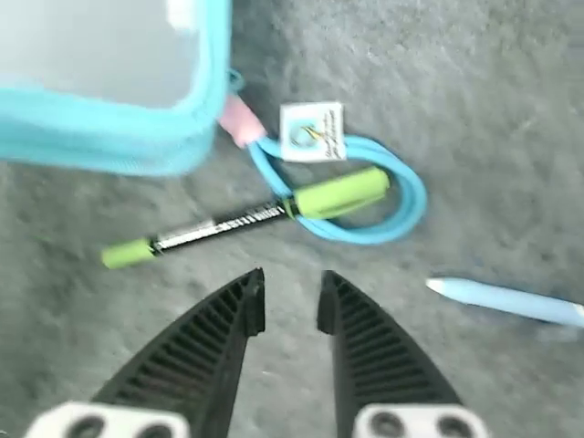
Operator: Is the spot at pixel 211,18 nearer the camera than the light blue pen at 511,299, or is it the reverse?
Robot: the spot at pixel 211,18
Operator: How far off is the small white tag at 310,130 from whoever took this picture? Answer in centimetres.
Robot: ~19.7 centimetres
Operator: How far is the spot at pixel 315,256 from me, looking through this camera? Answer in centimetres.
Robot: ~20.5 centimetres
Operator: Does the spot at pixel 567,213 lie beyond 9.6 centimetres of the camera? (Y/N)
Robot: Y
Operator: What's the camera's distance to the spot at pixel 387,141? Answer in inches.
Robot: ~7.8 inches
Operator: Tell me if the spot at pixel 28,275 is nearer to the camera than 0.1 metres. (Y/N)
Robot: N
